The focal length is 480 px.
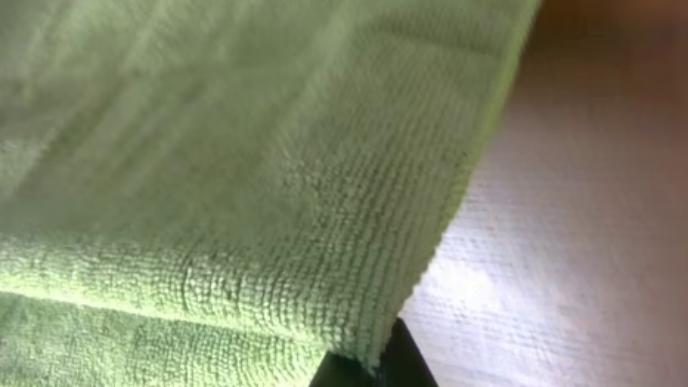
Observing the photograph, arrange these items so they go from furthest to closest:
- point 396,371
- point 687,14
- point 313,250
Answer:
point 687,14 > point 313,250 > point 396,371

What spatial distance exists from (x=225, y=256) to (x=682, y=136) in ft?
0.500

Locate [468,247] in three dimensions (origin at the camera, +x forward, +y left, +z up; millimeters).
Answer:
(210, -55, -24)

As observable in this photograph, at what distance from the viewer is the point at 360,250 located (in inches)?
3.81

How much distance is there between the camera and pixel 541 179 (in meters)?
0.185

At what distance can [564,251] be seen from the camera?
0.618ft

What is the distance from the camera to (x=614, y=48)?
0.158 metres

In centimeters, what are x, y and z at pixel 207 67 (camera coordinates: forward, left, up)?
(21.0, 5.9, 5.5)

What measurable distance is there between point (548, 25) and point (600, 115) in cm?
3.7

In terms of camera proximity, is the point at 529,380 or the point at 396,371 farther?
the point at 529,380

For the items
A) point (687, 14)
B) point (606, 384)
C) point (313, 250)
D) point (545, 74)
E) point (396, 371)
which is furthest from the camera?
point (606, 384)

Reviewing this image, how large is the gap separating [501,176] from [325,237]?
0.377 feet

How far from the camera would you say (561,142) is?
17.7 centimetres

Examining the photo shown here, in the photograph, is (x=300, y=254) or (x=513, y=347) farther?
(x=513, y=347)

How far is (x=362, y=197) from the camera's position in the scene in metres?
0.106

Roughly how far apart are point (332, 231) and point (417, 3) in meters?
0.093

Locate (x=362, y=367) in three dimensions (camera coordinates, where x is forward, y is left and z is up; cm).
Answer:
(7.6, -0.3, -2.7)

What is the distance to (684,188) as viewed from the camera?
16.0cm

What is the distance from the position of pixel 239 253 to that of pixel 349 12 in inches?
4.21

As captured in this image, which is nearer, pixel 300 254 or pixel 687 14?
pixel 300 254

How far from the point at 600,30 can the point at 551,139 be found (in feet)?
0.137

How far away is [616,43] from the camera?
158mm

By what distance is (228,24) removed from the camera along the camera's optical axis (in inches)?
8.38
